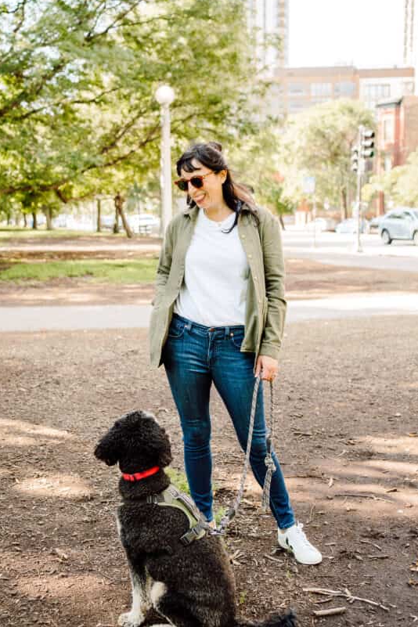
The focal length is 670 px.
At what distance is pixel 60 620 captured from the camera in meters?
2.95

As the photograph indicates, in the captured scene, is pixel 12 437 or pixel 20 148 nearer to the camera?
pixel 12 437

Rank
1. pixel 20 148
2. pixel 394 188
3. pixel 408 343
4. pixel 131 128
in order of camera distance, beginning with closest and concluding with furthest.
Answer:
pixel 408 343
pixel 20 148
pixel 131 128
pixel 394 188

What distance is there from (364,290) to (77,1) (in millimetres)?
11055

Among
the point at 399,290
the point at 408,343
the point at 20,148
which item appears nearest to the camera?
the point at 408,343

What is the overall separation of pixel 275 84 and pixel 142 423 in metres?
23.7

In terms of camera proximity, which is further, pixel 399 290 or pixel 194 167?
pixel 399 290

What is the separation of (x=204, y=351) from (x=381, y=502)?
1.74 metres

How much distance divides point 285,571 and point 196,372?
1115mm

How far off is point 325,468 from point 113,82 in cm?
1826

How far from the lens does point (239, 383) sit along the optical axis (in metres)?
3.27

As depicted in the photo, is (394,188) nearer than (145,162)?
No

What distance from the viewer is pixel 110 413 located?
5896 millimetres

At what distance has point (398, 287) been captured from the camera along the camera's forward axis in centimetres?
1479

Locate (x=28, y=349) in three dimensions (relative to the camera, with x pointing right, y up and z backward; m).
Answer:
(-2.31, -0.46, -8.54)

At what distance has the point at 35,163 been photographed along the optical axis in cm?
1755

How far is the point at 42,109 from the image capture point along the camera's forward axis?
60.7 ft

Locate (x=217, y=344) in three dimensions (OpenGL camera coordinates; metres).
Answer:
(0.04, -0.15, -3.23)

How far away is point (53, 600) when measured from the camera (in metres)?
3.10

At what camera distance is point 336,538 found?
375 centimetres

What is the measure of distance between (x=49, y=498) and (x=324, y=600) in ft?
6.13

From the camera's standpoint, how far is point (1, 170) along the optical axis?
66.3ft

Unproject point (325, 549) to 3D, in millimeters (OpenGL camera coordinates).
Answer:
(625, -1270, -3620)
